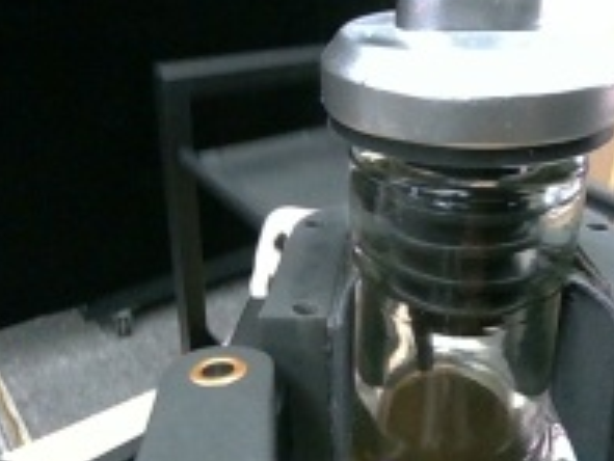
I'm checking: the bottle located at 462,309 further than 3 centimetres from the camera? yep
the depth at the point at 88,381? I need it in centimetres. 141 centimetres, roughly.
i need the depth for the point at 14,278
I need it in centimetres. 143 centimetres, roughly.
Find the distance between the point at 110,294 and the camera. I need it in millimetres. Maybe 1553 millimetres.
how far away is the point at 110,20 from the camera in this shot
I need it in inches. Maybe 51 inches.
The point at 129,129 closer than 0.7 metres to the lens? nope
